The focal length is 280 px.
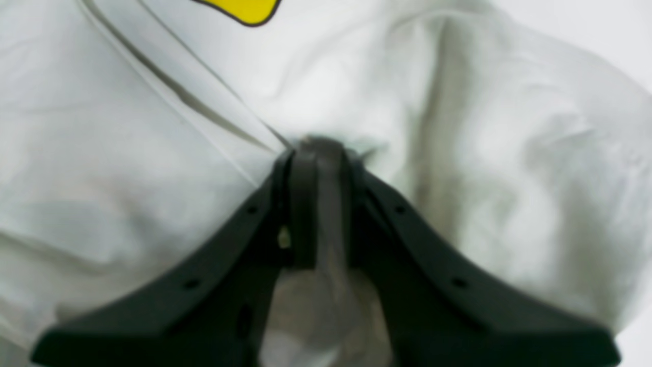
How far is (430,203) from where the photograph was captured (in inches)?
4.78

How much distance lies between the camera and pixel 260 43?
121 millimetres

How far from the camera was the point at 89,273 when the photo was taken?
0.393 feet

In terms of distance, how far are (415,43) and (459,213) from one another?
0.249 feet

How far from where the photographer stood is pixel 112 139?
11.9 cm

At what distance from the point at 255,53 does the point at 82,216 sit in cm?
10.2

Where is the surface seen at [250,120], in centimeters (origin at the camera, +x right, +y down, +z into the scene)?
(-3.3, -2.7, 12.1)

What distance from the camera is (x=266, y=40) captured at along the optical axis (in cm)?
12.1

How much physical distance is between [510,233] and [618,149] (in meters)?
0.060

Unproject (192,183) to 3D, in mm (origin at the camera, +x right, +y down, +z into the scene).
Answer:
(-58, 0, 120)

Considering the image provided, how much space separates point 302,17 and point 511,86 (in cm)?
9.4

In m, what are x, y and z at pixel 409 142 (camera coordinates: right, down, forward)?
(0.036, -0.018, 0.122)

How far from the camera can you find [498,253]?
120 mm

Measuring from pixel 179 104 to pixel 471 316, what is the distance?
0.128 metres

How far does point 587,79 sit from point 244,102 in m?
0.152

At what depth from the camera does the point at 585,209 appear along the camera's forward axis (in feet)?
0.395

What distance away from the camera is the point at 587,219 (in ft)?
0.395

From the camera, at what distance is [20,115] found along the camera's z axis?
0.384 ft
